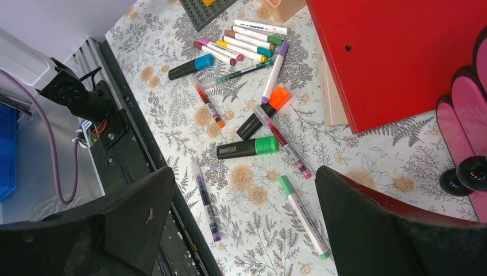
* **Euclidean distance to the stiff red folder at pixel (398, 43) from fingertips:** 29.0 cm
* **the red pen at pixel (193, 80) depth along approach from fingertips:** 33.6 cm
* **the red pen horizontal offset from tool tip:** left: 10.5 cm
